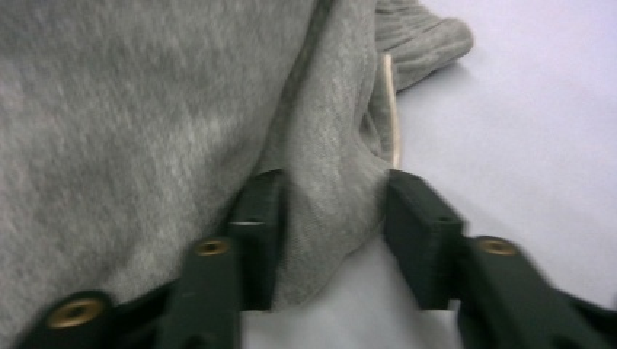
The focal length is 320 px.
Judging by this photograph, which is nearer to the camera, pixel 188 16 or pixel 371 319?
pixel 188 16

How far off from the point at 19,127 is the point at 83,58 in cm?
2.2

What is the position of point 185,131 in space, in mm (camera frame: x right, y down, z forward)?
(-35, -12, 90)

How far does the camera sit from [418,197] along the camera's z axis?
0.259 ft

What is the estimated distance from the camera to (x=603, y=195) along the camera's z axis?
11.1cm

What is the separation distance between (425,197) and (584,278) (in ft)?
0.223

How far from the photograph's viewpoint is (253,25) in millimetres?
90

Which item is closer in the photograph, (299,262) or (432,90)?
(299,262)

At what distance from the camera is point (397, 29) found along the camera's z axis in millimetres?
141

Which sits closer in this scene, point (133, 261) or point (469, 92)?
point (133, 261)

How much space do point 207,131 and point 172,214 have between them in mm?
27

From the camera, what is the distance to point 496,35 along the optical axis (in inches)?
5.92

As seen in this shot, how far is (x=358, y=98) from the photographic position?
9.1 cm

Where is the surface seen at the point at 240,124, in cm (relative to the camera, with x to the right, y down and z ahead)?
(-1.9, -1.4, 9.2)

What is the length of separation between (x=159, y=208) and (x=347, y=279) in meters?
0.066

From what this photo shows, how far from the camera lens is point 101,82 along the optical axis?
0.079 m

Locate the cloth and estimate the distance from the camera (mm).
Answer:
[144,109], 85 mm

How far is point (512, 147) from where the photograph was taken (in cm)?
12.3
